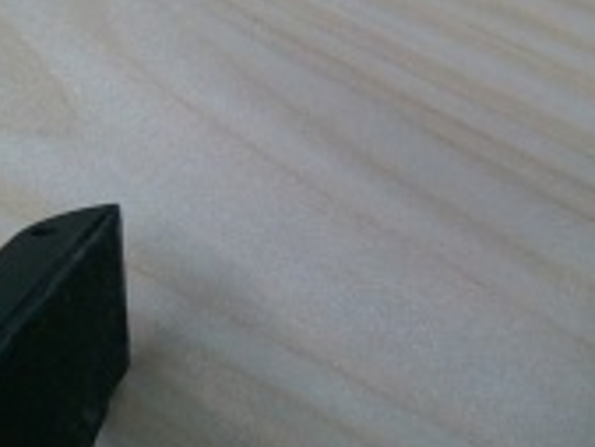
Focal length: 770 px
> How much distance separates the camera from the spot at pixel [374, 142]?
About 12.0 cm from the camera.
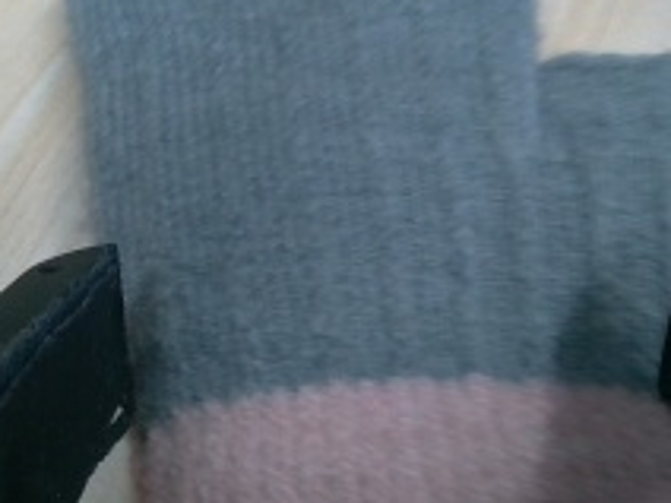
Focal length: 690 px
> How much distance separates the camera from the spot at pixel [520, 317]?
About 10.8 cm from the camera.
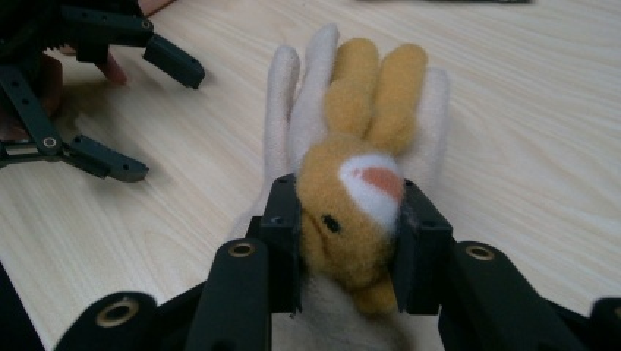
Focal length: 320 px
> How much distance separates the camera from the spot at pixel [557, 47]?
About 22.1 cm from the camera.
